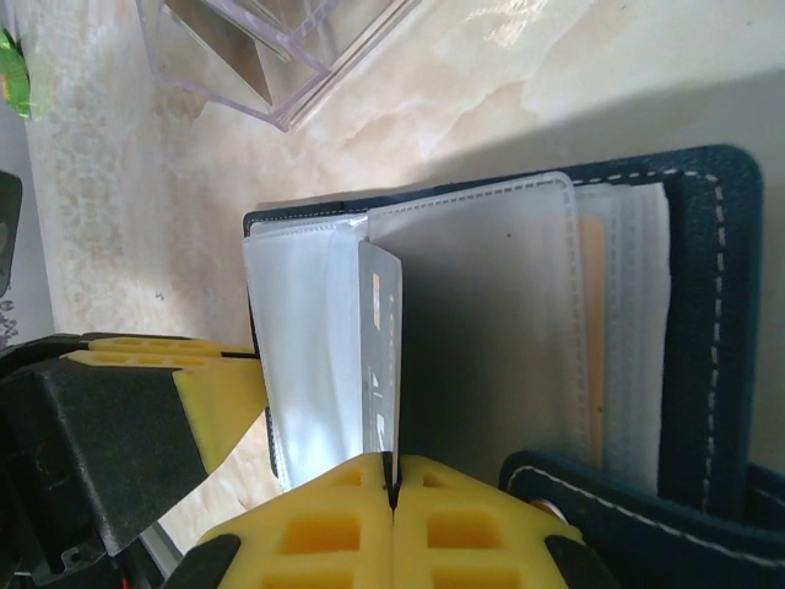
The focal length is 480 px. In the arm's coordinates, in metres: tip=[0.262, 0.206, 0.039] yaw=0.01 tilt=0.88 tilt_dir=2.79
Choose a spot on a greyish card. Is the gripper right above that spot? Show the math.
Greyish card: pixel (383, 356)
Spot straight below the gripper: (469, 446)
Gap right in the picture ≈ -0.011 m
Gap up in the picture ≈ 0.022 m
Picture right, in the arm's axes = (cos(yaw), sin(yaw)) = (cos(0.01), sin(0.01)) = (1.000, 0.010)
Picture up, in the arm's axes = (-sin(yaw), cos(yaw)) = (-0.010, 1.000)
Move = gap right × picture right + gap up × picture up = -0.011 × (1.000, 0.010) + 0.022 × (-0.010, 1.000) = (-0.011, 0.022) m
Target = tip + move = (0.262, 0.206) + (-0.011, 0.022) = (0.251, 0.228) m
Distance to move = √((-0.011)² + 0.022²) = 0.025 m
Lined up (within 0.02 m)? 0.025 ≥ 0.02, so no
